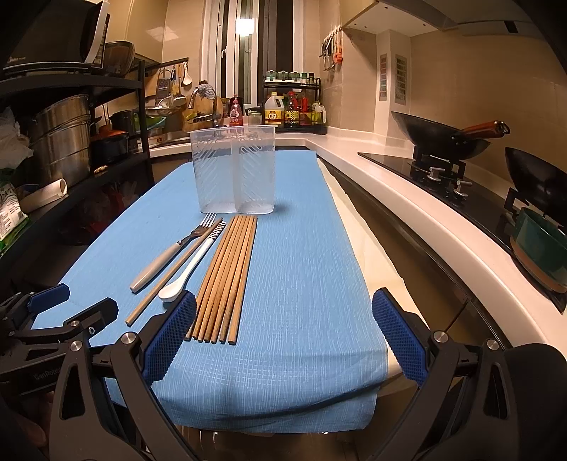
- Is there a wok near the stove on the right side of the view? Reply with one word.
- Yes
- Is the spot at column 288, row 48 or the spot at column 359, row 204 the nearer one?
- the spot at column 359, row 204
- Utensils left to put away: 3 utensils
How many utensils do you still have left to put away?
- I still have 3 utensils left to put away.
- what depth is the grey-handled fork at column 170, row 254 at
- ~26.6 centimetres
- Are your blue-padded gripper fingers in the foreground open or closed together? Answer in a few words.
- Open, spread apart
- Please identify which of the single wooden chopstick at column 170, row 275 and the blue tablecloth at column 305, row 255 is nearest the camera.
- the single wooden chopstick
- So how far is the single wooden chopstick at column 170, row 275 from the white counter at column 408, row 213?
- ~36.1 centimetres
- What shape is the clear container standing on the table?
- The clear container is box-shaped, with a roughly rectangular front.
